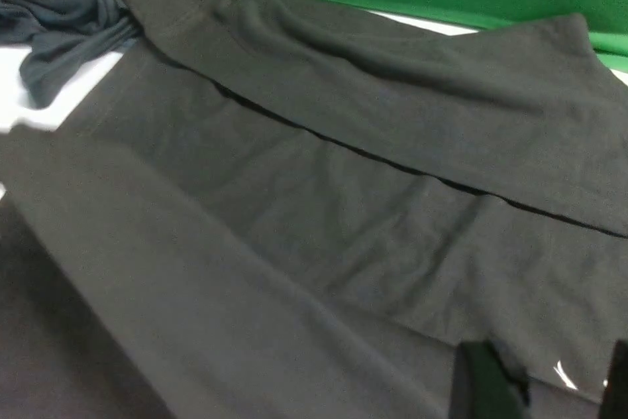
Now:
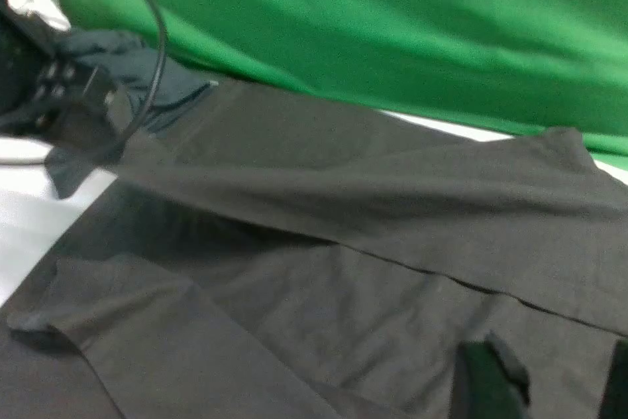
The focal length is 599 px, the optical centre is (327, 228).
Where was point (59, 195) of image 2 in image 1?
[38, 104]
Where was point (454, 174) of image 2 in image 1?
[443, 75]
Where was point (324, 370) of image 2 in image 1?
[312, 273]
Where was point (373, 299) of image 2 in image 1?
[360, 203]
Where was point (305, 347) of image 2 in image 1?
[293, 251]
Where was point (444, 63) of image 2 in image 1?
out of view
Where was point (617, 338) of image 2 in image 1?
[602, 236]
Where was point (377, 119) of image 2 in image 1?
[364, 18]
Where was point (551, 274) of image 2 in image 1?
[539, 175]
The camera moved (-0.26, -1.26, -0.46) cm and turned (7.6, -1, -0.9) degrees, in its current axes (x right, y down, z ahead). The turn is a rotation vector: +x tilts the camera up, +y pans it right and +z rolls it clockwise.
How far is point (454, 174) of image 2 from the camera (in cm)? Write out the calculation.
Match in image 1: (443, 75)
Lens distortion: small
Without the rotation = (443, 75) rotated by (-7.6, 1, 0.9) degrees = (453, 159)
Parallax in y = 159 - 174 = -15 px
Pixels from centre = 159 - 228 = -69 px
Depth = (focal length · move down - pixels from centre · move ahead) / parallax = (599 · (-1.26) - (-69) · (-0.46)) / (-15) = (-754.74 - 31.74) / (-15) = -786.48 / (-15) = 52.4 cm
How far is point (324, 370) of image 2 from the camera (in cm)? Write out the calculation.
Match in image 1: (312, 273)
Lens distortion: small
Without the rotation = (312, 273) rotated by (-7.6, 1, 0.9) degrees = (321, 354)
Parallax in y = 354 - 370 = -16 px
Pixels from centre = 354 - 228 = 126 px
Depth = (focal length · move down - pixels from centre · move ahead) / parallax = (599 · (-1.26) - 126 · (-0.46)) / (-16) = (-754.74 - (-57.96)) / (-16) = -696.78 / (-16) = 43.5 cm
